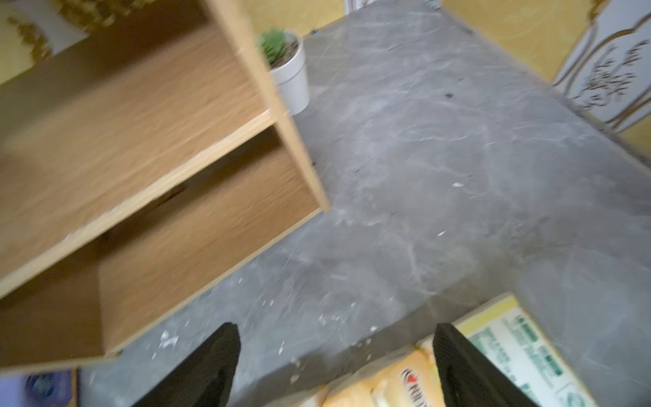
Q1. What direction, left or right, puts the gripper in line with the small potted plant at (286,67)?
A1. Left

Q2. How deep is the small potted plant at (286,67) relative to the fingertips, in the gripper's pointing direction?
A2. 12.1 in

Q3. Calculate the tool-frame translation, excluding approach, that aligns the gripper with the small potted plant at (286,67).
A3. Left 2.7 in, up 4.2 in

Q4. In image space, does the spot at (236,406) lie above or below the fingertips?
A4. Below

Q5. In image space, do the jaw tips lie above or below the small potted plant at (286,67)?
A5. Below

